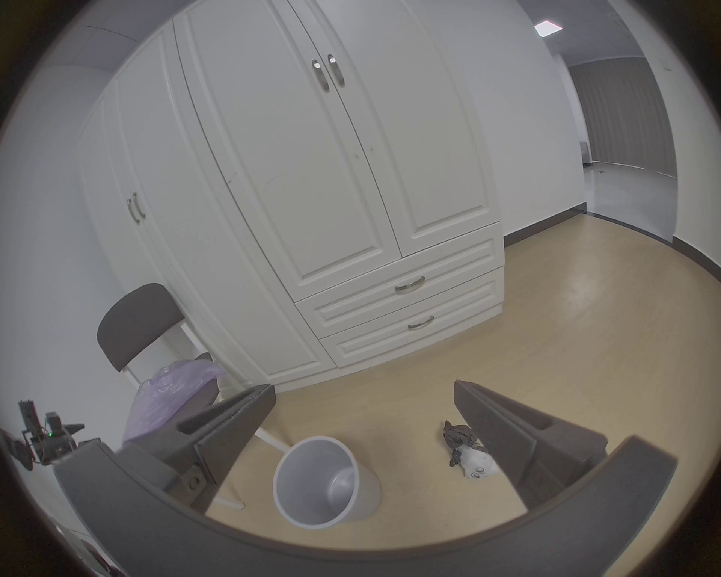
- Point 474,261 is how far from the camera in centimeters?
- 65.3 cm
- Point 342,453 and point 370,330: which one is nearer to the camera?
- Point 342,453
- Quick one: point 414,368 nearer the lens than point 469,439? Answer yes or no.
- No
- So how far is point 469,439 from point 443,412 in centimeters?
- 17.0 cm
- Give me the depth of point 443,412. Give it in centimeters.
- 56.1 cm
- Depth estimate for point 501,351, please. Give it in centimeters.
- 64.9 cm
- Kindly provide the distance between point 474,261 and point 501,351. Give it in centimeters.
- 37.4 cm
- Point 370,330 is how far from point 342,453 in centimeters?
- 43.5 cm
